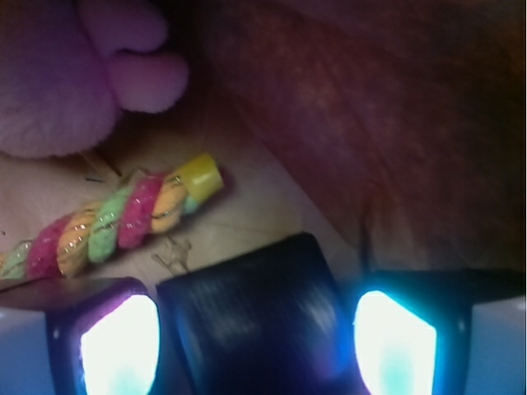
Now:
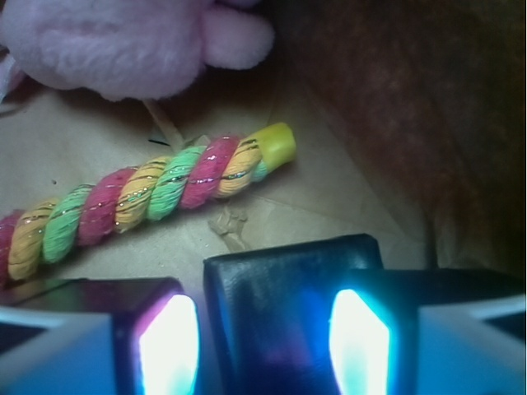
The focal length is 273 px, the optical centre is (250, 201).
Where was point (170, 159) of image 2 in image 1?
[100, 205]
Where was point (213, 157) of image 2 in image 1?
[137, 201]
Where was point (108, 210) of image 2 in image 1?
[48, 262]
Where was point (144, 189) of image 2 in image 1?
[79, 239]
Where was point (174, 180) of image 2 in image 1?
[105, 227]
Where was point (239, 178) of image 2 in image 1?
[167, 216]
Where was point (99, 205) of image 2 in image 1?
[39, 260]
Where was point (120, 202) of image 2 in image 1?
[59, 254]
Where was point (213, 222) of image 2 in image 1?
[157, 255]
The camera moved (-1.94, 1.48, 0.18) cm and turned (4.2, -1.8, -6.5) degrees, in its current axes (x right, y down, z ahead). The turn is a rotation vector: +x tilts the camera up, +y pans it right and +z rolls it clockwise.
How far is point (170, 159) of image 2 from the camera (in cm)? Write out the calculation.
Same point in image 1: (100, 205)
Lens distortion: small
Without the rotation = (100, 205) rotated by (-4.2, 1.8, 6.5) degrees = (110, 208)
Disparity in x = 110 - 170 = -60 px
Pixels from centre = 110 - 250 = -140 px
Depth = (focal length * move right - pixels from centre * move ahead) / disparity = (273 * (-1.94) - (-140) * 0.18) / (-60) = (-529.62 - (-25.2)) / (-60) = -504.42 / (-60) = 8.4 cm
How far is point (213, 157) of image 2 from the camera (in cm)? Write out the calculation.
Same point in image 1: (137, 201)
Lens distortion: small
Without the rotation = (137, 201) rotated by (-4.2, 1.8, 6.5) degrees = (146, 209)
Disparity in x = 146 - 213 = -67 px
Pixels from centre = 146 - 250 = -104 px
Depth = (focal length * move right - pixels from centre * move ahead) / disparity = (273 * (-1.94) - (-104) * 0.18) / (-67) = (-529.62 - (-18.72)) / (-67) = -510.9 / (-67) = 7.6 cm
